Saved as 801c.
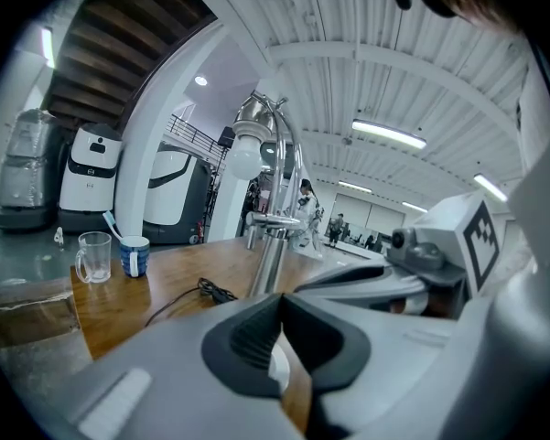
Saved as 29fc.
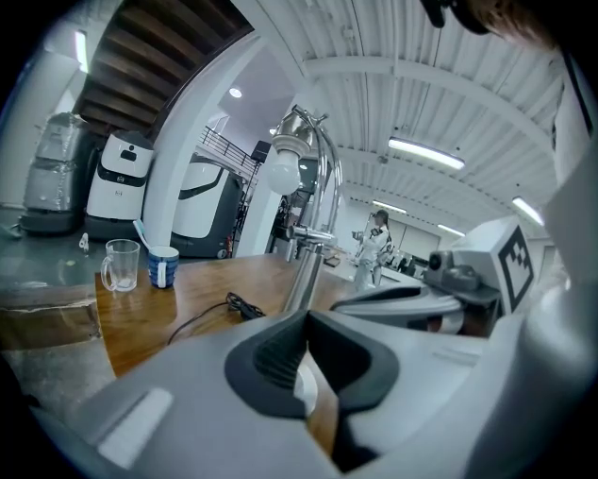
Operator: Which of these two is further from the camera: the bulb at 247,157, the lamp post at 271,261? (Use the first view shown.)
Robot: The bulb.
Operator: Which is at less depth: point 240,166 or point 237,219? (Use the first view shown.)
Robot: Point 240,166.
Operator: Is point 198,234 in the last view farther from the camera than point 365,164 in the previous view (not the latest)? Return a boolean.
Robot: False
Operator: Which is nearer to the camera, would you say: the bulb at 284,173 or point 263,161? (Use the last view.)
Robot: The bulb at 284,173.
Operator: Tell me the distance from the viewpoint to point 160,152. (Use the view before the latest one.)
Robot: 102.8 centimetres.
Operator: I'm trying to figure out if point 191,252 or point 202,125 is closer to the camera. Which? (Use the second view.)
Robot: Point 202,125.
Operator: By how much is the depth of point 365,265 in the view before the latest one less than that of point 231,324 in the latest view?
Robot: 13.1 centimetres.
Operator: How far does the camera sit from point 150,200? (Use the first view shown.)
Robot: 104.1 centimetres.
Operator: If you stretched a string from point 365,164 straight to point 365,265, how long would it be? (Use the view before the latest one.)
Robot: 380.7 centimetres.
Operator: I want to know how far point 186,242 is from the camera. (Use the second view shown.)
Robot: 115.1 centimetres.
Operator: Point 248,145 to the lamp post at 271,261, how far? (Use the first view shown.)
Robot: 14.3 centimetres.
